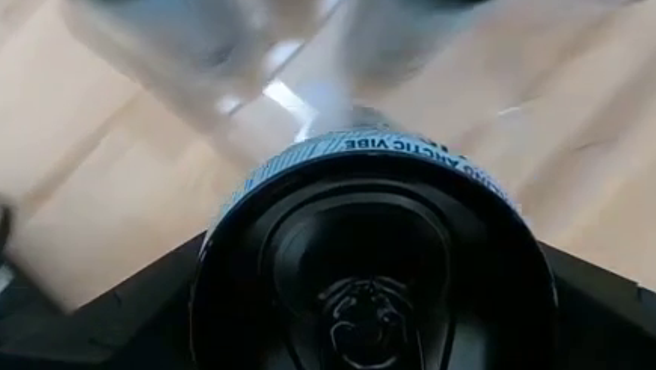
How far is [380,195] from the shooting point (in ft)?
0.25

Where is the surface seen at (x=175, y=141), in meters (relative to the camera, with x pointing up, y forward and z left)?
(0.030, 0.334, 0.106)

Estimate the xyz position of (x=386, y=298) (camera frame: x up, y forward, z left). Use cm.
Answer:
(-1.7, 7.6, -0.9)

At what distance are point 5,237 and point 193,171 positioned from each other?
141 millimetres

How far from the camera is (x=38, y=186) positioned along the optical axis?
1.090ft

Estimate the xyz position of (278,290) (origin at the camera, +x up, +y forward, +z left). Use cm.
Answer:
(-1.7, 7.8, 0.8)

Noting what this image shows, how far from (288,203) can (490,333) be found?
0.04 meters

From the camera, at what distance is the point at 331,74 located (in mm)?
337

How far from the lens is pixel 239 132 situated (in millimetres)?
336

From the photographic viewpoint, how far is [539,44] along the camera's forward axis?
342mm

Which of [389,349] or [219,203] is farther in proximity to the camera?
[219,203]

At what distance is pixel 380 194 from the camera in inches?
2.95

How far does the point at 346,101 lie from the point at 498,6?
125 mm

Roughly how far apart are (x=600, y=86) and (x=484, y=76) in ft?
0.27

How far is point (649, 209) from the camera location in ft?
1.16

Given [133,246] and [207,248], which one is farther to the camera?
[133,246]

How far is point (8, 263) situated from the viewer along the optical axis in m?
0.33

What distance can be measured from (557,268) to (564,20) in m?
0.31

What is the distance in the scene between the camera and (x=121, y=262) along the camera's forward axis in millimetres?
337

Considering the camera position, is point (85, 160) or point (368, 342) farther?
point (85, 160)
